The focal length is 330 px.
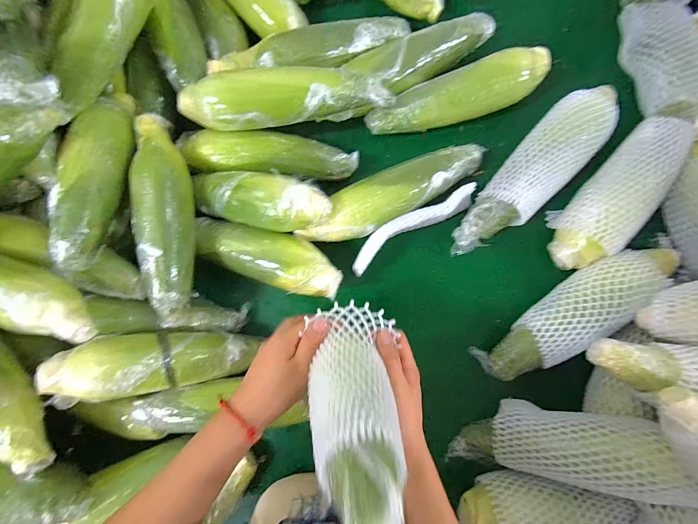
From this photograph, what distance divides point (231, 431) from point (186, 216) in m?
0.25

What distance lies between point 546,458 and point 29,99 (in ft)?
1.97

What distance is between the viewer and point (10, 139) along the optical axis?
1.065ft

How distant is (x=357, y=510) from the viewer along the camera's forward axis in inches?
7.17

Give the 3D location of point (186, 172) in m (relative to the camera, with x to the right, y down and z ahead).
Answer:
(-0.201, -0.111, 0.409)

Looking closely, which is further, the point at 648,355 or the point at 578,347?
the point at 578,347

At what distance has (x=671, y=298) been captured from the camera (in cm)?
34.6

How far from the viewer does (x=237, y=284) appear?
1.493 feet

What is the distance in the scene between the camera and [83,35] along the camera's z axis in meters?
0.36

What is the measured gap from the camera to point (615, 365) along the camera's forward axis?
0.32 m

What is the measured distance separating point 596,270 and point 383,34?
0.40 metres

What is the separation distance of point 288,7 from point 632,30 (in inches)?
17.96

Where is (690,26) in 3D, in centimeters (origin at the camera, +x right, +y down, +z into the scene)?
(41.7, -28.8, 40.4)

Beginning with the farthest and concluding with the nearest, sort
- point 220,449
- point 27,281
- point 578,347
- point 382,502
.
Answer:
point 578,347, point 27,281, point 220,449, point 382,502

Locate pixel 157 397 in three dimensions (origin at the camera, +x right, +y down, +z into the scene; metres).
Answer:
(-0.220, 0.155, 0.379)

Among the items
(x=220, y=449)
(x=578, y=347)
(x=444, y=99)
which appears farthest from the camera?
(x=444, y=99)

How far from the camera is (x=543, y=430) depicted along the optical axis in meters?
0.36

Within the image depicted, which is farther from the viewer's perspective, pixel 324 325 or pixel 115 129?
pixel 115 129

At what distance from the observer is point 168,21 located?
40.3 cm

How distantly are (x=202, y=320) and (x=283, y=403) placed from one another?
17.3cm

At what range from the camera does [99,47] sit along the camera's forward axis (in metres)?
0.36

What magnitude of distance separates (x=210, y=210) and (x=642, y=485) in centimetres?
53.6
